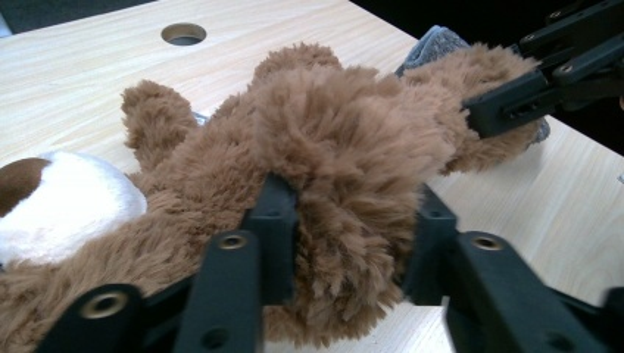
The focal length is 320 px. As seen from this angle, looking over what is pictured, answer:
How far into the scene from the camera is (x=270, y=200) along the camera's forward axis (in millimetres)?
81

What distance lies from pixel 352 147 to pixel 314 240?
2.7 centimetres

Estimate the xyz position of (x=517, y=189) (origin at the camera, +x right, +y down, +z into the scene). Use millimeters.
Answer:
(191, 12, 292)

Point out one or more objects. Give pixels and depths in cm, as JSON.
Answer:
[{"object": "bear", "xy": [331, 125], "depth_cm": 8.9}]

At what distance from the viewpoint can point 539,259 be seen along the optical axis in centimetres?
24.7

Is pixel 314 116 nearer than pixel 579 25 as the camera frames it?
Yes

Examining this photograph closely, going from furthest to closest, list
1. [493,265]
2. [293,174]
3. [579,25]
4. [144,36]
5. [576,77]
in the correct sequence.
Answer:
[144,36]
[579,25]
[576,77]
[293,174]
[493,265]

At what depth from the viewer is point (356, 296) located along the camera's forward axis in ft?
0.270

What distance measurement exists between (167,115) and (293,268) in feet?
0.512

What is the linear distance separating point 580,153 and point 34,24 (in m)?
1.886

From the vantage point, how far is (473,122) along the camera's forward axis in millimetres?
173

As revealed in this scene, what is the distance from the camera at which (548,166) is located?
1.030ft

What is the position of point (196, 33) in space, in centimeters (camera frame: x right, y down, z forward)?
(-13.4, -16.8, 37.3)

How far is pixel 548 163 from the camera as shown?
0.317 metres

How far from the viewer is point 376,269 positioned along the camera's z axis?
0.080 meters

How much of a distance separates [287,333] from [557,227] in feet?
0.929

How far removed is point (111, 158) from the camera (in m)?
0.250

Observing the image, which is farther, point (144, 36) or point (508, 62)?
point (144, 36)
